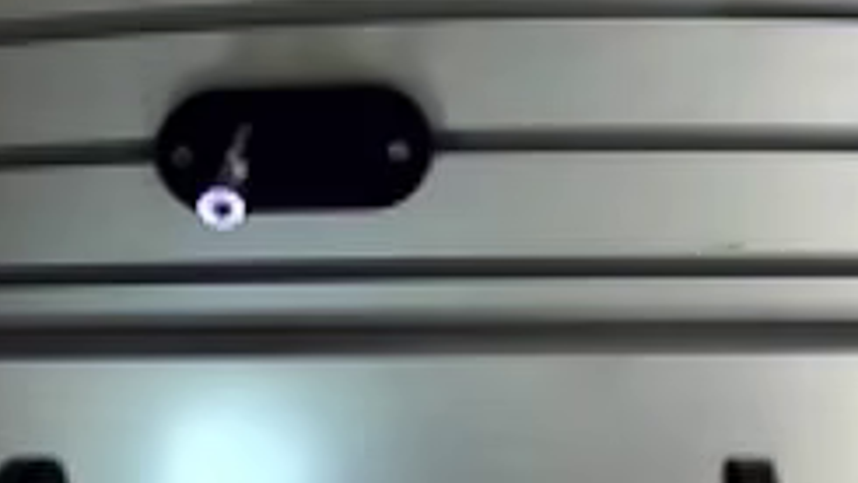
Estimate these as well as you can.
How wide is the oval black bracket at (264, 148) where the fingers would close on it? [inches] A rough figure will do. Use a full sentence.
Measured across, the oval black bracket at (264, 148) comes to 2 in.
